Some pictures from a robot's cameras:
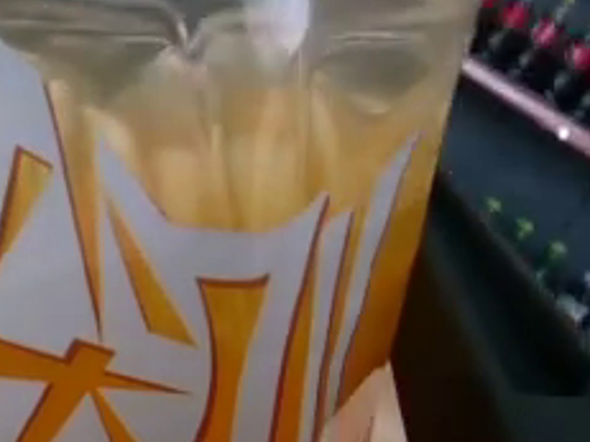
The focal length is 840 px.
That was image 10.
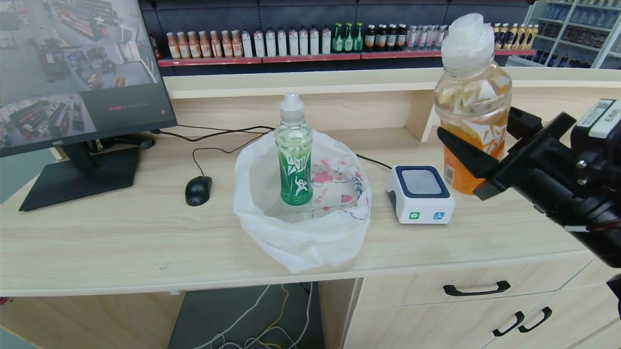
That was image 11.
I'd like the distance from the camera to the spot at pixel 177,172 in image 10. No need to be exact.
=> 3 inches
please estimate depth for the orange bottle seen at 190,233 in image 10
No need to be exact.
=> 3 inches
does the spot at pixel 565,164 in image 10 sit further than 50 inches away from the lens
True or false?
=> true
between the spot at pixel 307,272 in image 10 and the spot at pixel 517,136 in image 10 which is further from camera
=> the spot at pixel 517,136 in image 10
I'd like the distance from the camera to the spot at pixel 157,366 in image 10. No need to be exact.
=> 3 inches
